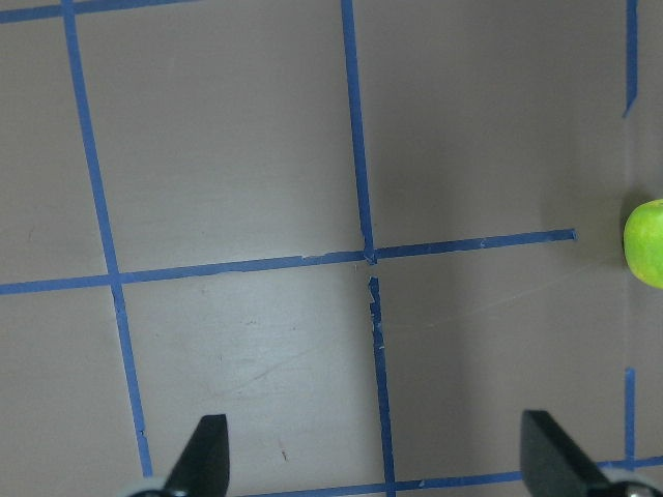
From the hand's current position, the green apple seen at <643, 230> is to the right.
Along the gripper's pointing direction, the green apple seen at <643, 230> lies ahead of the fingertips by 9.9 in.
